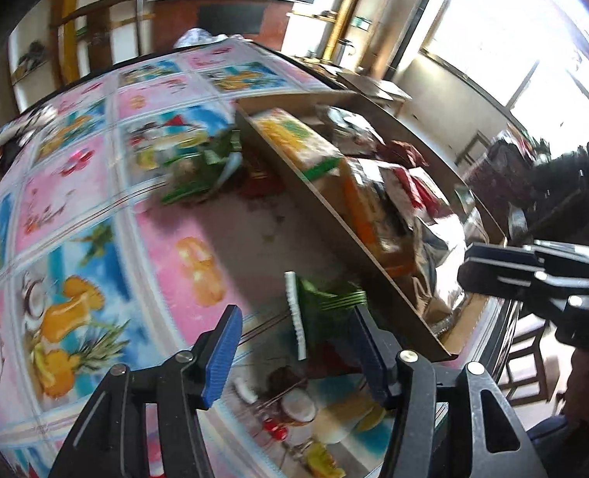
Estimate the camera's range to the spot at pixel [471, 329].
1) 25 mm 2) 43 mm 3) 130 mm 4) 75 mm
3
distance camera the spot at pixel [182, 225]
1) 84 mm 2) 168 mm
2
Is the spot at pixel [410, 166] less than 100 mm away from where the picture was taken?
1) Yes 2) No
2
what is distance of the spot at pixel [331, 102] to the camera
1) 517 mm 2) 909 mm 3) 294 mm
3
